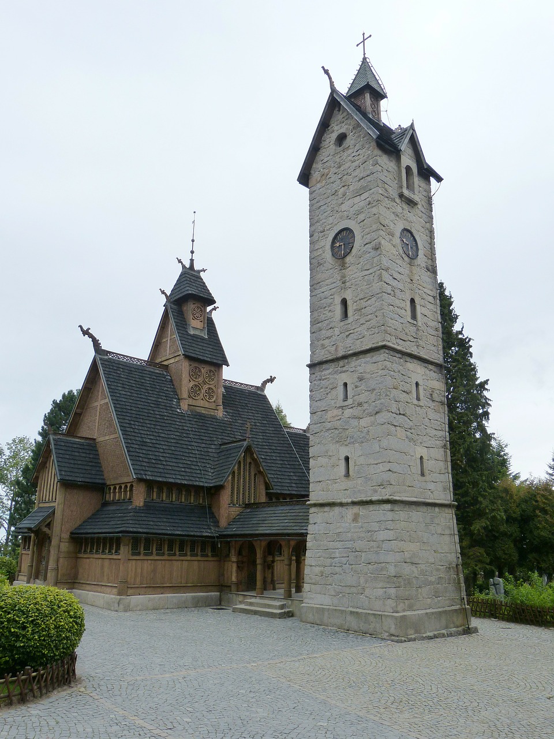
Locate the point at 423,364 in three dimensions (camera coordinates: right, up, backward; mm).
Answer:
(4503, 150, -17891)

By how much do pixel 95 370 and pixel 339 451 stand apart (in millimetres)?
13305

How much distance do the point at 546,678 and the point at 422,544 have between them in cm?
512

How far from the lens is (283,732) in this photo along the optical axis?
747 centimetres

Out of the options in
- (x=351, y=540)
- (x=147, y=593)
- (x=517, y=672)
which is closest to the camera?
(x=517, y=672)

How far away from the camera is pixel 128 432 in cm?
2283

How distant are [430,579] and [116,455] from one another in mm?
13122

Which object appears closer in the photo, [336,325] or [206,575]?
[336,325]

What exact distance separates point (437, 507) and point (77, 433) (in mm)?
16901

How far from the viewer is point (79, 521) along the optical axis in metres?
23.1

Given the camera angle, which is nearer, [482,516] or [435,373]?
[435,373]

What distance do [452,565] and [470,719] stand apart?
28.5 feet

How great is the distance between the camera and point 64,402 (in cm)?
4022

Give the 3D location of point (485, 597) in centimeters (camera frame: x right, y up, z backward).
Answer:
(717, -783, -2006)

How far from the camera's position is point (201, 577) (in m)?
22.3

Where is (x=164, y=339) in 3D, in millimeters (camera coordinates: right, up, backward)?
(-5509, 1487, -28641)

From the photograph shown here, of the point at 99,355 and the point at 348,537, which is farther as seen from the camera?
the point at 99,355

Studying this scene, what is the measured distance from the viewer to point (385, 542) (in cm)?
1526

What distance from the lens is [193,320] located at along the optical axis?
28.4 metres

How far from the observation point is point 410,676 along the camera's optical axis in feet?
35.3

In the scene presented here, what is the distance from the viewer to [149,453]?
22.6m

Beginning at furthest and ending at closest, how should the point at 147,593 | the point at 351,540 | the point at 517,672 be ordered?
the point at 147,593
the point at 351,540
the point at 517,672

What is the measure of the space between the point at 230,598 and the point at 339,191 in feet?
50.2
